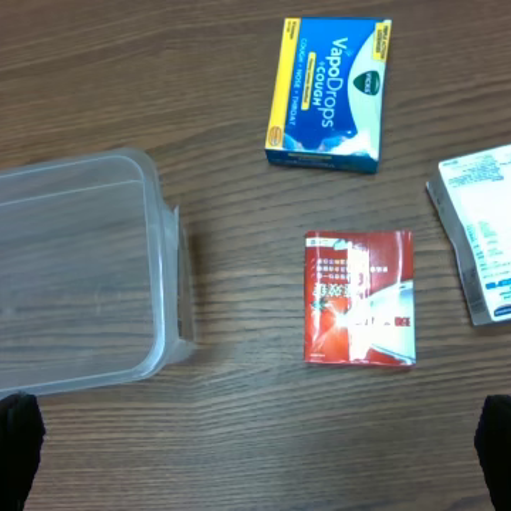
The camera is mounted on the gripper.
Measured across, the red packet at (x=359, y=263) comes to 2.7 inches.
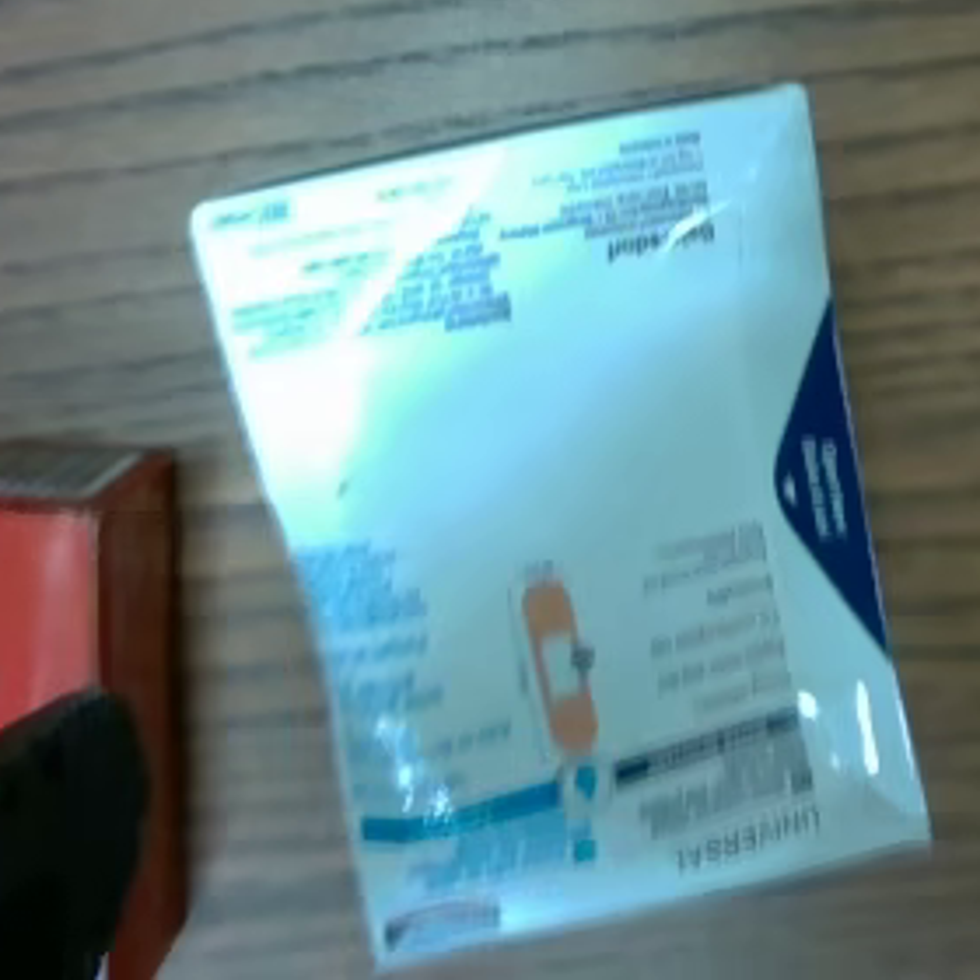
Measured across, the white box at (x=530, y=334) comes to 2.9 inches.
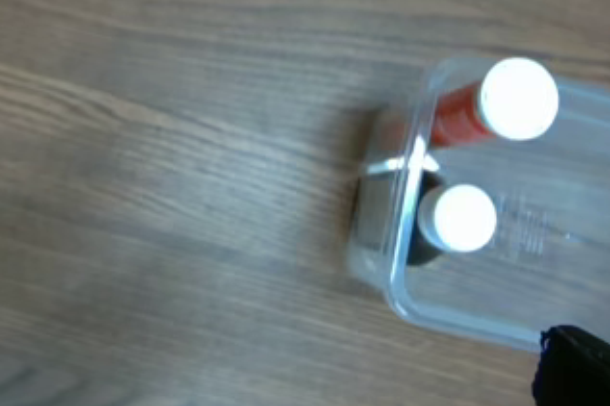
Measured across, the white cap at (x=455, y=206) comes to 1.3 inches.
